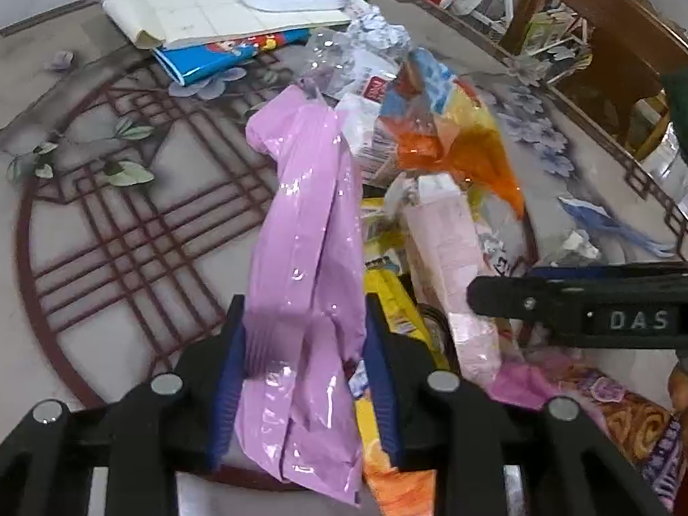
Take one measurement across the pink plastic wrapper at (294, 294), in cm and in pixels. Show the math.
Actual size ≈ 3.5 cm
Edge pixels: (246, 293), (364, 296)
Size in pixels = √((364 - 246)² + (296 - 293)²) = 118 px
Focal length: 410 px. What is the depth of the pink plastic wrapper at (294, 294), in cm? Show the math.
Depth = focal length · actual size / size in pixels = 410 · 3.5 / 118 = 12.2 cm
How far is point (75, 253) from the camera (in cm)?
24.5
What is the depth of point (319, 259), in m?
0.116
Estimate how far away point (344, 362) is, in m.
0.116
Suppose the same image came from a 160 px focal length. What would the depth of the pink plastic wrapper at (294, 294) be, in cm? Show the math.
Depth = focal length · actual size / size in pixels = 160 · 3.5 / 118 = 4.7 cm
